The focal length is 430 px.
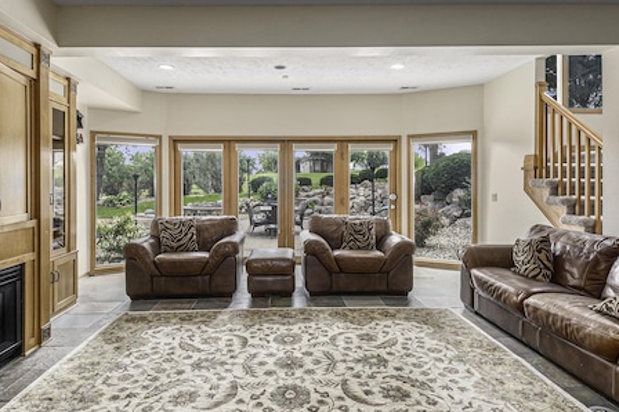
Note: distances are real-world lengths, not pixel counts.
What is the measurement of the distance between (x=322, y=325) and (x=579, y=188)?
3183 mm

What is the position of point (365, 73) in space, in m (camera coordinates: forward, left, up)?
(5.80, -0.75, 1.78)

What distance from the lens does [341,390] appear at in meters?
2.81

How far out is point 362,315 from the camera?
439cm

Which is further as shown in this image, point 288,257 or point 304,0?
point 288,257

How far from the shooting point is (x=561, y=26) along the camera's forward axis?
3.80 metres

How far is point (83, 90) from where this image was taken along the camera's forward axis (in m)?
5.22

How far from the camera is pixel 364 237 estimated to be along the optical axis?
5.70 meters

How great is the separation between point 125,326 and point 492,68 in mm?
5326

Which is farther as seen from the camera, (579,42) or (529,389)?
(579,42)

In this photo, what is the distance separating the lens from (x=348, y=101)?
283 inches

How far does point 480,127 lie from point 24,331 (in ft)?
20.3

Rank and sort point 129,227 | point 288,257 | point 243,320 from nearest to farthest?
point 243,320 < point 288,257 < point 129,227

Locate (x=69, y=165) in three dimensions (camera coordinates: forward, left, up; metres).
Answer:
(4.72, 2.65, 0.45)

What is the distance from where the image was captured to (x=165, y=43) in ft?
12.2

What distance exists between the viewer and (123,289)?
5548mm

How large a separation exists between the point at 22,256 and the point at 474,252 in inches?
165

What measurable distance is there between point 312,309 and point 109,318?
81.3 inches

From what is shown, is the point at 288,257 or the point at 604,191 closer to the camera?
the point at 604,191

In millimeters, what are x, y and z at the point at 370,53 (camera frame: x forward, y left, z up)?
(3970, -566, 1413)

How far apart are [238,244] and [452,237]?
3540mm

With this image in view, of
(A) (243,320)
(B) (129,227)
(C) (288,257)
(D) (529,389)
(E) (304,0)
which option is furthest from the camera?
(B) (129,227)

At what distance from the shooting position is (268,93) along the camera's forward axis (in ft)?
23.2
